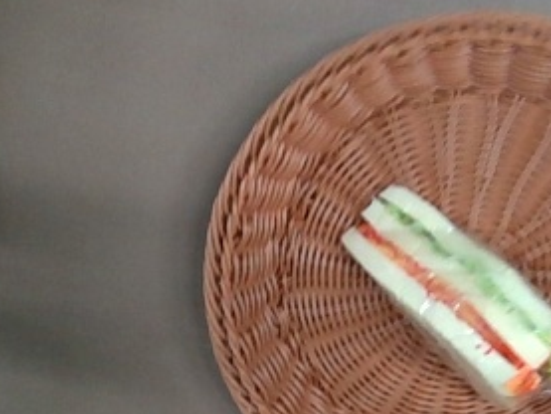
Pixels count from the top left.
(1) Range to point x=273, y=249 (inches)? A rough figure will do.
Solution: Approximately 19 inches.
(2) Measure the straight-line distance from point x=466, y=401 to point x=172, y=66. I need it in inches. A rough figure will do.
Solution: Approximately 11 inches.
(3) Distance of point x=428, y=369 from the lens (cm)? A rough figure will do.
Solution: Approximately 46 centimetres.
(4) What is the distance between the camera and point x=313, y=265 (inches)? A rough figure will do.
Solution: Approximately 19 inches.
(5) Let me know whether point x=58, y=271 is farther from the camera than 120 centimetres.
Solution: No.
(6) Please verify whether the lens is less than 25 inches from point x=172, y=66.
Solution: Yes.
